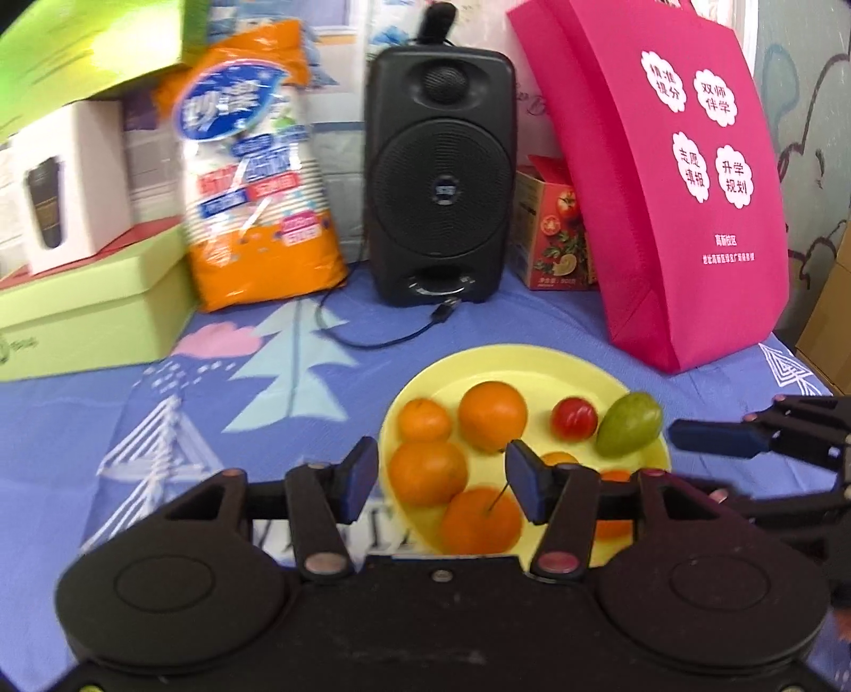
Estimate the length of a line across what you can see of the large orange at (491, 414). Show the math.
Real span ≈ 4.3 cm
Opposite edges: (463, 438), (519, 393)
Apparent span = sqrt((519 - 463)^2 + (438 - 393)^2) = 72 px
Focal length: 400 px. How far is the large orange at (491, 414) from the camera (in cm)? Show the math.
Depth = focal length * real span / apparent span = 400 * 4.3 / 72 = 23.9 cm
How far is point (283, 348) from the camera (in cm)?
30.4
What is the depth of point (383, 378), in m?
0.287
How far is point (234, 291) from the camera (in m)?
0.324
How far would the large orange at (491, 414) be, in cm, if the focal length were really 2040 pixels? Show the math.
Depth = focal length * real span / apparent span = 2040 * 4.3 / 72 = 121.8 cm
